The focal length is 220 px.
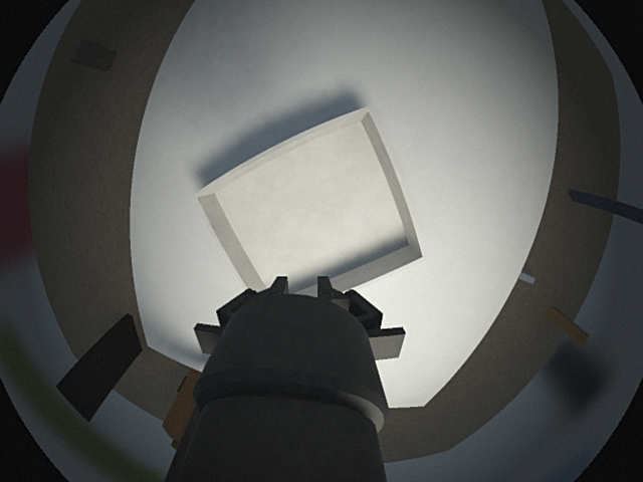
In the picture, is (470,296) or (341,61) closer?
(341,61)

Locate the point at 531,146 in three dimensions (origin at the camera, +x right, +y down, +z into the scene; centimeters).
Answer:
(49.4, -22.3, 30.2)

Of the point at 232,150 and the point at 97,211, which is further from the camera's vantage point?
the point at 97,211

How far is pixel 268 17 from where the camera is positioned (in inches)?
9.46

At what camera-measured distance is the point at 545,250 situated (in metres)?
1.217

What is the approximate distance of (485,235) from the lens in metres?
0.368

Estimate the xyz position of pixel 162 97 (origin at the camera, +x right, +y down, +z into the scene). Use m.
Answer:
(-0.316, -0.284, 0.282)

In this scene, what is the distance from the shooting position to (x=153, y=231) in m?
0.365

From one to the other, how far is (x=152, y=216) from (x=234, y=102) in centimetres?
28.2

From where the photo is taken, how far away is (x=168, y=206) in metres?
0.350

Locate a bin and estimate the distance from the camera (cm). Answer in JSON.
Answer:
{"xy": [316, 210], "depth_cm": 35.3}

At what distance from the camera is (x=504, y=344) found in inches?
60.72

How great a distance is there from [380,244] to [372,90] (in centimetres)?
26.7

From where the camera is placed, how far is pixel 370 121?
0.266m

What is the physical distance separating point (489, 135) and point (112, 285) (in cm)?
257.9

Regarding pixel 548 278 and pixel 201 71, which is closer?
pixel 201 71

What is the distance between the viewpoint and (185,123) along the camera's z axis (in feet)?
0.994

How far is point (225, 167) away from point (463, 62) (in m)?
0.506
